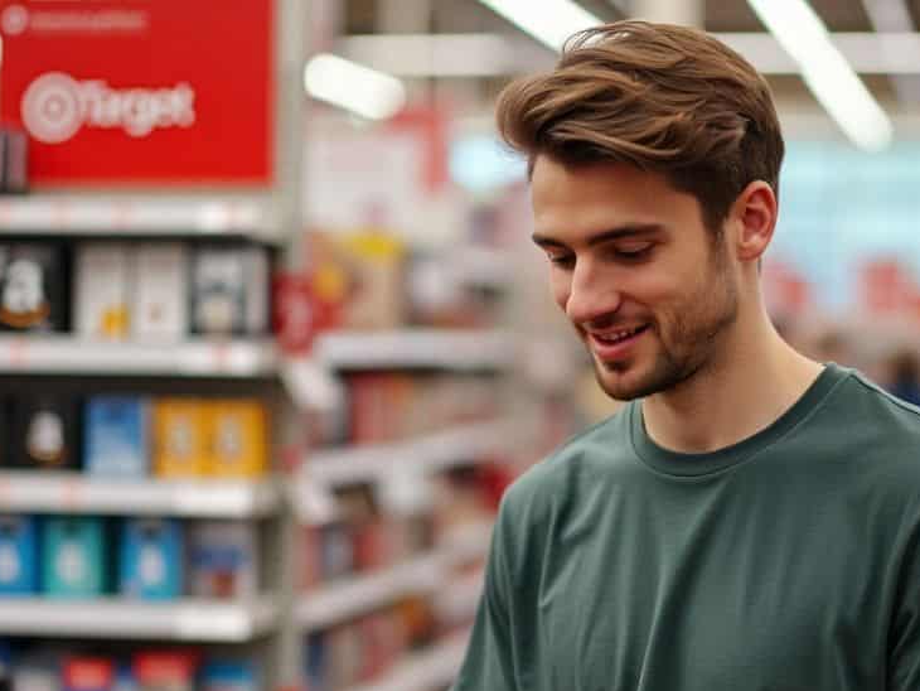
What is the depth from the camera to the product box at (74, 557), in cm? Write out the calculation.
Edge pixels: (74, 516), (74, 598)
Physical span across the view ≈ 19.7 cm
Apparent span = 598 - 516 = 82 px
Focal length ≈ 1690 px
Depth = focal length * physical span / apparent span = 1690 * 19.7 / 82 = 406.0 cm
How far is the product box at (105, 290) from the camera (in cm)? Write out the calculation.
Edge pixels: (102, 241), (102, 339)
Physical span across the view ≈ 23.0 cm
Apparent span = 339 - 241 = 98 px
Depth = focal length * physical span / apparent span = 1690 * 23.0 / 98 = 396.6 cm
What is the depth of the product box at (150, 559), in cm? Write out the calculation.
Edge pixels: (150, 518), (150, 600)
Physical span across the view ≈ 19.6 cm
Apparent span = 600 - 518 = 82 px
Depth = focal length * physical span / apparent span = 1690 * 19.6 / 82 = 404.0 cm
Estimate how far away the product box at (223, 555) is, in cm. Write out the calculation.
Edge pixels: (223, 520), (223, 598)
Physical span across the view ≈ 18.8 cm
Apparent span = 598 - 520 = 78 px
Depth = focal length * physical span / apparent span = 1690 * 18.8 / 78 = 407.3 cm
